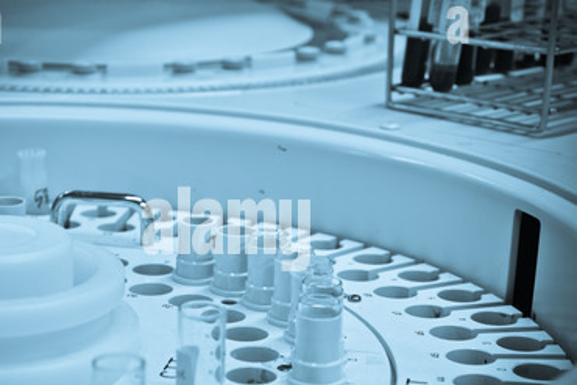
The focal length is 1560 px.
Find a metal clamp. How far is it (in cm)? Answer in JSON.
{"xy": [103, 198], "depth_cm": 65.2}
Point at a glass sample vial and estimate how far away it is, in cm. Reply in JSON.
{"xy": [200, 365], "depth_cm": 53.0}
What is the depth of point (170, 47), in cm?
86.0
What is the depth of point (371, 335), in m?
0.610
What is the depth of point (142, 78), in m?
0.839
